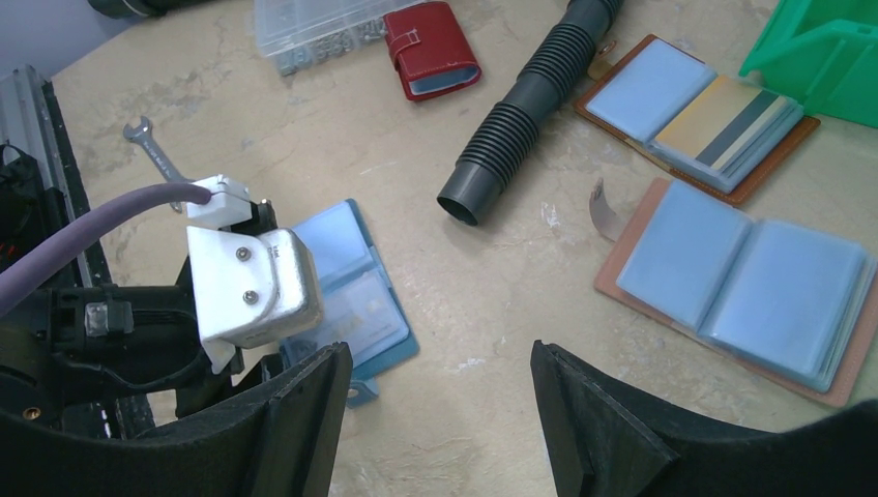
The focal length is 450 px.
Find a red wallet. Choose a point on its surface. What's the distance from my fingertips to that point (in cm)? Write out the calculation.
Where the fingertips would meet: at (439, 364), depth ≈ 14.6 cm
Red wallet: at (432, 50), depth ≈ 42.7 cm
Ahead = object depth - fingertip depth = 42.7 - 14.6 = 28.1 cm
Right of the fingertips ≈ -1.1 cm
Down from the fingertips ≈ -23.0 cm
Straight-line distance = √(ahead² + right² + down²) = √(28.1² + (-1.1)² + (-23.0)²) = 36.3 cm
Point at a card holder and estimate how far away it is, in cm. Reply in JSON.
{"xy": [357, 285], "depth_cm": 36.1}
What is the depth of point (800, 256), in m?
0.289
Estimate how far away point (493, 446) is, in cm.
30.0
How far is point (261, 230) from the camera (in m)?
0.196
